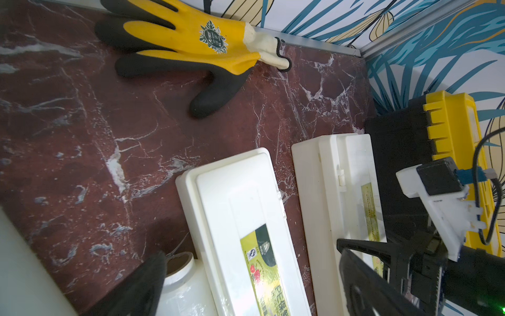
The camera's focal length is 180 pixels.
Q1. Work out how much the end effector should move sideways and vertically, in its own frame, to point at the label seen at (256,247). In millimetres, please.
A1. right 5 mm, down 51 mm

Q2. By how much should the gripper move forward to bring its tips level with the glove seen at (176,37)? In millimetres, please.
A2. 183 mm

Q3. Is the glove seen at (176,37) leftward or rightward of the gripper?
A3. left

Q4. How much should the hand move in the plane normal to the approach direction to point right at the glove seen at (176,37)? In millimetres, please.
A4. left 88 mm, up 112 mm

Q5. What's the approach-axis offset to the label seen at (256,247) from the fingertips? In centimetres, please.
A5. 4.5 cm

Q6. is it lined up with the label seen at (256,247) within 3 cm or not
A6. no

